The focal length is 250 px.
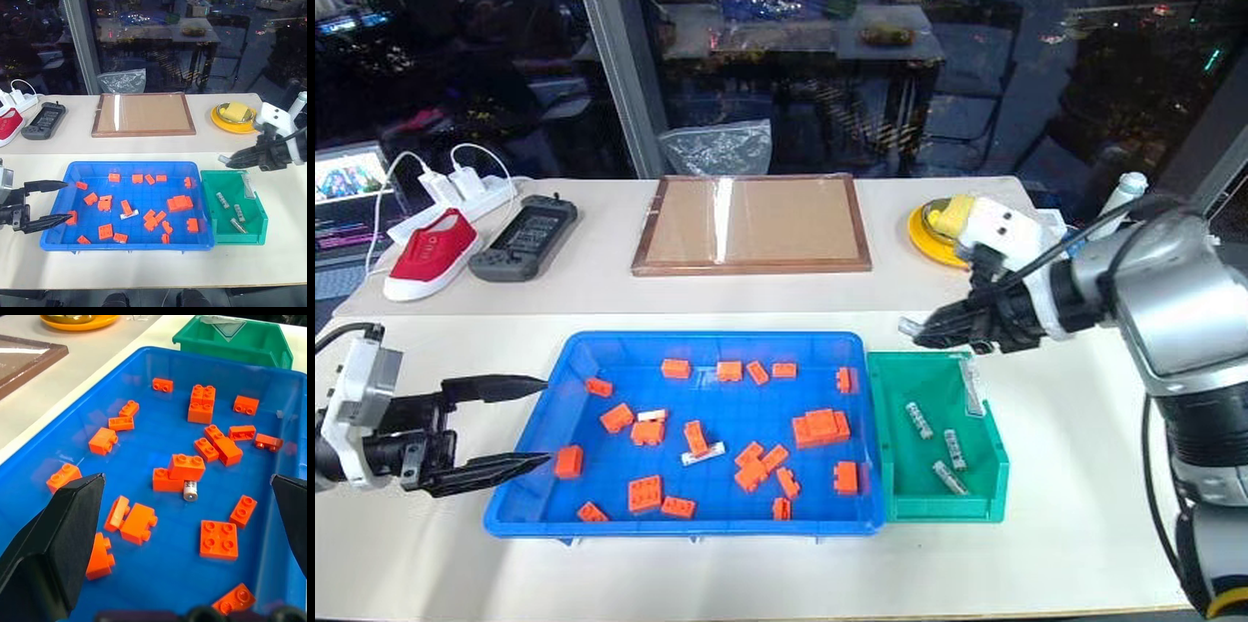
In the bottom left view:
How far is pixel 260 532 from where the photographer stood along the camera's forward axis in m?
0.22

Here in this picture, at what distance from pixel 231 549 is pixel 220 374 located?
249 mm

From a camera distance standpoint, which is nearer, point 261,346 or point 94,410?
point 94,410

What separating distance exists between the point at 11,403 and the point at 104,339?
27.0cm

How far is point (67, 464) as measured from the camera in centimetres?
25.7

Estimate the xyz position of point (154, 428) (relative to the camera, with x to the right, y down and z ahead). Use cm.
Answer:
(0.0, -5.1, 32.4)

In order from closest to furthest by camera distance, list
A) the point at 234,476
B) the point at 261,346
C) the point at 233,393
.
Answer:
the point at 234,476 → the point at 233,393 → the point at 261,346

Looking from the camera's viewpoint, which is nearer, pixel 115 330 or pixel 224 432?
pixel 224 432

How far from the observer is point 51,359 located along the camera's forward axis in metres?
0.47

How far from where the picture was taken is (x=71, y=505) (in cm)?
7.3

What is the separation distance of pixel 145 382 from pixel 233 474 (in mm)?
207

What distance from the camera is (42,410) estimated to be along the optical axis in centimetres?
36.9

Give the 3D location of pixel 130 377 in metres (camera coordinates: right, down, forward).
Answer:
(-0.032, -0.125, 0.348)

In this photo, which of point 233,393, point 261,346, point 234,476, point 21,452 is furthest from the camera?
point 261,346

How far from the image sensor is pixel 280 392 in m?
0.33

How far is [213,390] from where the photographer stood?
33.1 centimetres

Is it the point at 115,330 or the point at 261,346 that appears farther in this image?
the point at 115,330

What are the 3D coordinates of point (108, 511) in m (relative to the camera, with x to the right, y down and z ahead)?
(-0.042, 0.041, 0.241)

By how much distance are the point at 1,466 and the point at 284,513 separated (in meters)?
0.21

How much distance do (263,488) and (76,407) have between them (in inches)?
8.23

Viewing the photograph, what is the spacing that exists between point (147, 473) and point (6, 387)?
0.28 metres

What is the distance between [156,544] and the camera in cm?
21.7

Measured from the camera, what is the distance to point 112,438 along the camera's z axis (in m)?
0.30
